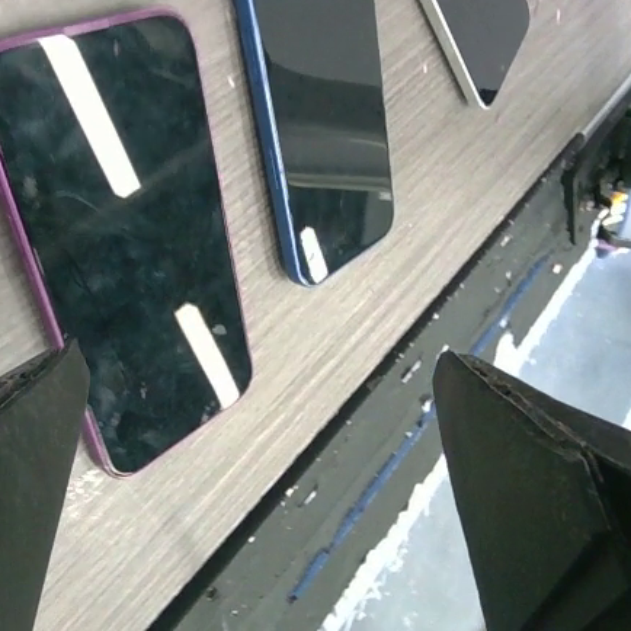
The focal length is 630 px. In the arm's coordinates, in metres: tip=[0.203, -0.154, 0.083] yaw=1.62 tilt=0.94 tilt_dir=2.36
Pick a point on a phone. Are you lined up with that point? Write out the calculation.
Phone: pixel (85, 92)
Where the gripper would land, going straight down: (106, 297)
Error right in the picture ≈ -0.003 m
Error up in the picture ≈ 0.061 m
Picture right, in the arm's axes = (cos(yaw), sin(yaw)) = (cos(1.62), sin(1.62)) = (-0.049, 0.999)
Picture up, in the arm's axes = (-sin(yaw), cos(yaw)) = (-0.999, -0.049)
Move = error right × picture right + error up × picture up = -0.003 × (-0.049, 0.999) + 0.061 × (-0.999, -0.049) = (-0.061, -0.006) m
New position = tip + move = (0.203, -0.154) + (-0.061, -0.006) = (0.142, -0.160) m
Length of the move = √((-0.061)² + (-0.006)²) = 0.061 m
Lined up (within 0.02 m)? 0.061 ≥ 0.02, so no
